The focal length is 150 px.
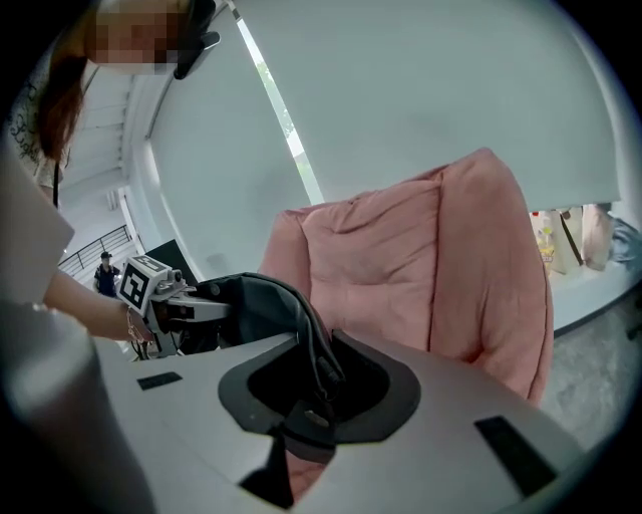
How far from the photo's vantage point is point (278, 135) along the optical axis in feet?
1.72

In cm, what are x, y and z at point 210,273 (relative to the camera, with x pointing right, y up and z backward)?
(-112.4, -19.0, -131.8)

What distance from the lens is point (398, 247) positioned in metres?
0.29

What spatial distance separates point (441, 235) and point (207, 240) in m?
1.43

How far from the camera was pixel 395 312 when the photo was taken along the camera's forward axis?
0.30m

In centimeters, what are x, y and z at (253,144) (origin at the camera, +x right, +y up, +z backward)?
(-31.7, 51.0, -57.2)

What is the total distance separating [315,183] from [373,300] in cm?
48.5

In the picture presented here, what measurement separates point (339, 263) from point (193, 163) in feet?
3.88

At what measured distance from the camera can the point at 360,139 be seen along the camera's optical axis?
1.454 feet

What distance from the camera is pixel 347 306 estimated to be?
38.2 cm

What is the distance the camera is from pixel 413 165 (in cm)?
41.9

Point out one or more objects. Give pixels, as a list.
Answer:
- black strap [313, 345]

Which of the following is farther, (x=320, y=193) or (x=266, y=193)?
(x=266, y=193)

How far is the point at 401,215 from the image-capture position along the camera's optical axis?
0.28 meters

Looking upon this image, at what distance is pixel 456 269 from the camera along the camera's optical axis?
0.19 metres

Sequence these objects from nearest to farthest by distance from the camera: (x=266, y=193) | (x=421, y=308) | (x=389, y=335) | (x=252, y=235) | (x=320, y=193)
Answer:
(x=421, y=308) < (x=389, y=335) < (x=320, y=193) < (x=266, y=193) < (x=252, y=235)

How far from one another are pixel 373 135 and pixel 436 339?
595 millimetres

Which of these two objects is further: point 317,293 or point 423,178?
point 317,293
